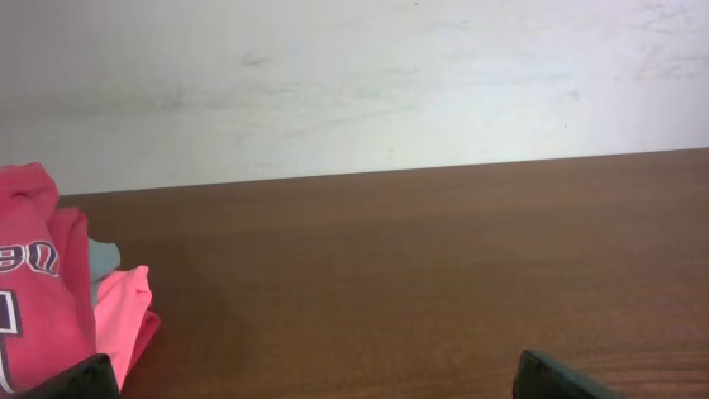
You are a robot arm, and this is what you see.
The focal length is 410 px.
### In a selfie-style mirrored version of this photo, is the pink garment at (128, 324) on the left side?
1. yes 2. no
2.

### Dragging the pink garment at (128, 324) to the left in the image: toward the centre or away from the centre?
1. toward the centre 2. away from the centre
2.

### Is a small leftward camera yaw a good way to centre the cloth at (4, 323)?
1. yes 2. no
1.

